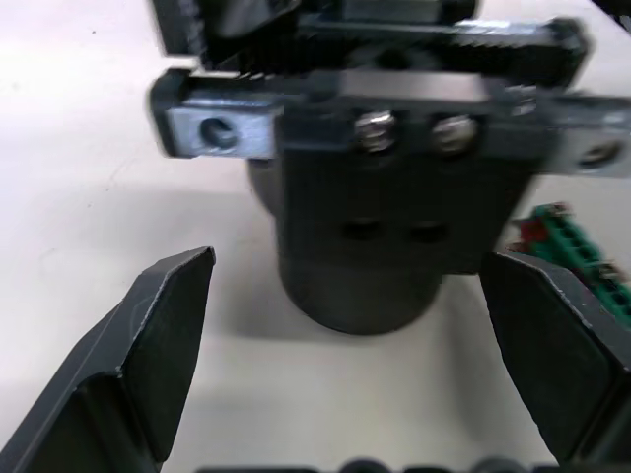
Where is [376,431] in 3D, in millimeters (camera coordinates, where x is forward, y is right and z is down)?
(83, 13, 43)

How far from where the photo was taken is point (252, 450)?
7.8cm

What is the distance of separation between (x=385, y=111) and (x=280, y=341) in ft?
0.210

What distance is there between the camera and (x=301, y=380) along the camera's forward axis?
3.55 inches

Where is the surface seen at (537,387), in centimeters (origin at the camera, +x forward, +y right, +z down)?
(7.2, 4.2, 2.9)

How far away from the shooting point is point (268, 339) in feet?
0.318

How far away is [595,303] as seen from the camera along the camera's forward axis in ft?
0.218

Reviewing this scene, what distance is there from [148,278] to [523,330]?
0.075 meters

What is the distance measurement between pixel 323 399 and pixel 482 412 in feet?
0.115

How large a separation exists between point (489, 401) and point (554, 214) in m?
0.057

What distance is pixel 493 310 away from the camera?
93mm

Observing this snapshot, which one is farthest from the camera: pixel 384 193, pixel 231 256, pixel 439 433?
pixel 231 256

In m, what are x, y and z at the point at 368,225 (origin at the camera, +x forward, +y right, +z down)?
(0.065, 0.009, -0.002)

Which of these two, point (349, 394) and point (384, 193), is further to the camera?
point (349, 394)

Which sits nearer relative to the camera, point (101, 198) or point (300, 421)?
point (300, 421)

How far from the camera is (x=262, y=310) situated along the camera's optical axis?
0.102m

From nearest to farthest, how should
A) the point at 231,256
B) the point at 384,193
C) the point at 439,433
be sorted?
the point at 384,193 → the point at 439,433 → the point at 231,256

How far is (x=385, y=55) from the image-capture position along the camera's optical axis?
67 mm

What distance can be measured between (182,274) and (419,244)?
0.048m

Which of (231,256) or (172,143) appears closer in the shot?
(172,143)

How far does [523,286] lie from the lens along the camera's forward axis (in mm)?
78

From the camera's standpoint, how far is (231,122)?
6.3 cm

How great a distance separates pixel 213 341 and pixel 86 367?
0.039m
